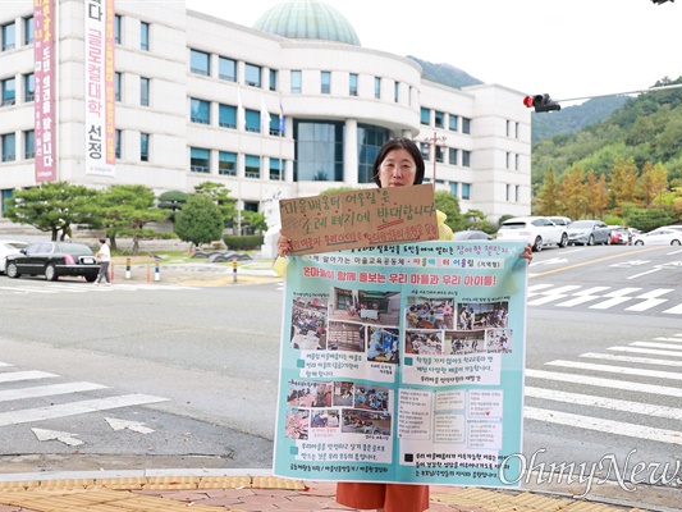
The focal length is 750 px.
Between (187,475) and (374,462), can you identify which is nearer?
(374,462)

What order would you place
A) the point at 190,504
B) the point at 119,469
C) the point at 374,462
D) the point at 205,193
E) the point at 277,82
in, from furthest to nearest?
the point at 277,82, the point at 205,193, the point at 119,469, the point at 190,504, the point at 374,462

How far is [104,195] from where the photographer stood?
4275 centimetres

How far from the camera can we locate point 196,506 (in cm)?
430

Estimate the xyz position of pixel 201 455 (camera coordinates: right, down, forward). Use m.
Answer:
(-1.08, 1.54, 5.82)

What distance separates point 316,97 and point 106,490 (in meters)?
61.2

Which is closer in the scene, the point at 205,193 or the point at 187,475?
the point at 187,475

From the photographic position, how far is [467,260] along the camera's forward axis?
3.41 meters

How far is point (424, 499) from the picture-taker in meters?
3.44

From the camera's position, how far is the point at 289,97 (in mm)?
63837

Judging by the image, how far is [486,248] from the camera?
11.3ft

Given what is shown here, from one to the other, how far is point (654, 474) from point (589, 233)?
4515 cm

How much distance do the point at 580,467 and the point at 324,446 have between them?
9.56 feet

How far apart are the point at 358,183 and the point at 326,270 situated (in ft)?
212

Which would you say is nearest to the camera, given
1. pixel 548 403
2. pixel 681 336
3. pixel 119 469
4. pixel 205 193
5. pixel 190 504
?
pixel 190 504

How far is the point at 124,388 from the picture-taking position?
8.31 m

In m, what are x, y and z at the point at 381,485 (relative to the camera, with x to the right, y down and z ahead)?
(0.19, 1.05, 3.45)

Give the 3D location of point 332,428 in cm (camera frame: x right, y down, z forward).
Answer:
(-4, 78, 339)

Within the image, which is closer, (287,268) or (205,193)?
(287,268)

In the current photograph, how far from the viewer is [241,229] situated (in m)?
58.6

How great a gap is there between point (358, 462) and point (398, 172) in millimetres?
1387

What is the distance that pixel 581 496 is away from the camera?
485 cm

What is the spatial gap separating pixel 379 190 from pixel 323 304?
58 cm
